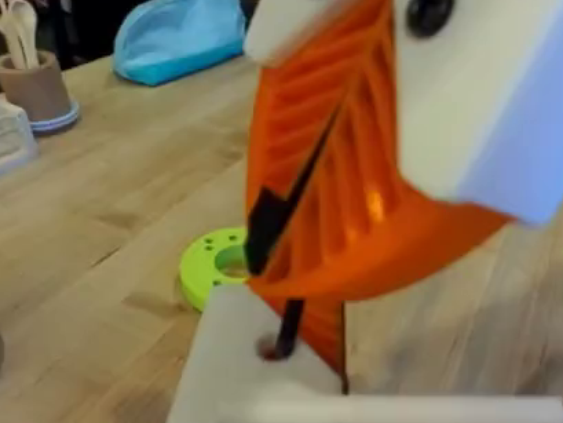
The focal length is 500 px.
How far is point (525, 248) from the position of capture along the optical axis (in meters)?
0.45

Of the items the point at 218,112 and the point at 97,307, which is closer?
the point at 97,307

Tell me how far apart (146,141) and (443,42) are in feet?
1.68

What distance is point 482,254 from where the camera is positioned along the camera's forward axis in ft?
1.43

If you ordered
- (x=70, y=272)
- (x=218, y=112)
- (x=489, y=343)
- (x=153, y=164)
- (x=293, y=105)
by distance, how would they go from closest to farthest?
(x=293, y=105) < (x=489, y=343) < (x=70, y=272) < (x=153, y=164) < (x=218, y=112)

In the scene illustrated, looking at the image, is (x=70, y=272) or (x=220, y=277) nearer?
(x=220, y=277)

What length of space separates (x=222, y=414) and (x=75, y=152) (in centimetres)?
49.5

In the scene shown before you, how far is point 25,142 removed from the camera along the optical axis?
1.697 feet

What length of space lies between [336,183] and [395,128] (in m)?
0.02

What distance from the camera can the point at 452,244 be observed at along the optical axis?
105mm

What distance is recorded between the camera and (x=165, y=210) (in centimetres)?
47.0

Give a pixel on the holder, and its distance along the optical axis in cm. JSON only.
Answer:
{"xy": [225, 382], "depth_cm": 11.0}

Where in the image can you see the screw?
[289, 324]

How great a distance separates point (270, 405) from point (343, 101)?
73mm

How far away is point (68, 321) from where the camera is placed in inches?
14.30

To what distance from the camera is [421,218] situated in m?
0.10

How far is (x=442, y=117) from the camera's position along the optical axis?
91mm

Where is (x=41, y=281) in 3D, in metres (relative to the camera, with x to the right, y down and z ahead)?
(-0.176, 0.052, 0.393)

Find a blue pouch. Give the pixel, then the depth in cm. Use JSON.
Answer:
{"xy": [176, 32], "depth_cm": 69.9}

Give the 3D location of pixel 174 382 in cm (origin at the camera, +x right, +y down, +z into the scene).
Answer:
(-6.7, 10.8, 32.5)
